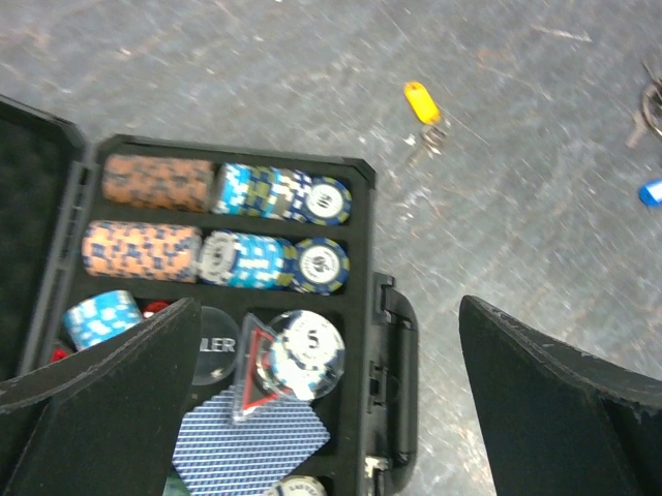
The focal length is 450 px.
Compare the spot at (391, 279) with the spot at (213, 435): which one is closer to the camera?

The spot at (213, 435).

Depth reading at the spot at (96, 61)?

40.6cm.

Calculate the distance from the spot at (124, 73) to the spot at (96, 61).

2.8cm.

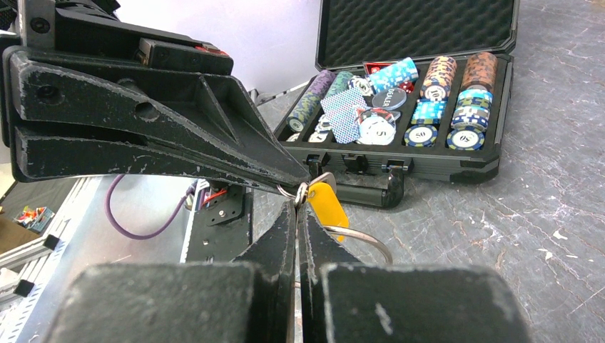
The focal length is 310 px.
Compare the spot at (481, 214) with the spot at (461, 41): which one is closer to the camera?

The spot at (481, 214).

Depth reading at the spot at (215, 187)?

55.9cm.

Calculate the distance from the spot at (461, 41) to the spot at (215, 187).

47.1cm.

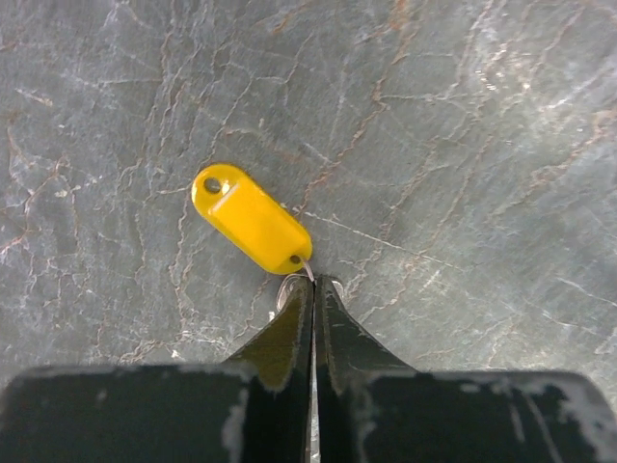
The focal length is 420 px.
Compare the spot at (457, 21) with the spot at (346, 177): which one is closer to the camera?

The spot at (457, 21).

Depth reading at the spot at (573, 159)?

13.0cm.

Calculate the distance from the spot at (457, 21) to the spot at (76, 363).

20.0cm.

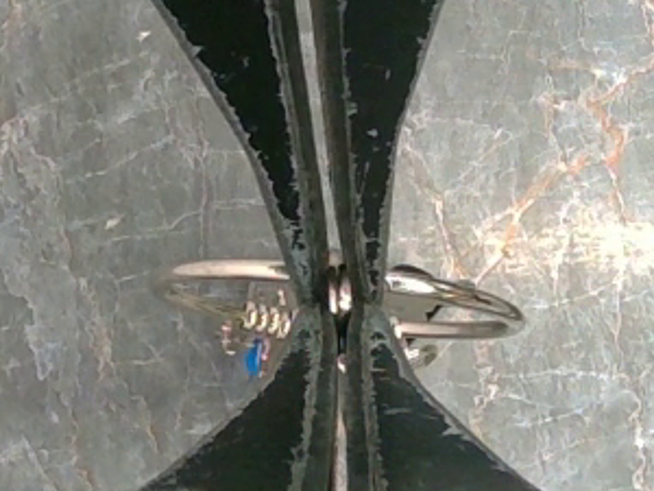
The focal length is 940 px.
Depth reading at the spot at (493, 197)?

34.1cm.

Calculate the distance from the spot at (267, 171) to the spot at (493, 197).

22.7cm.

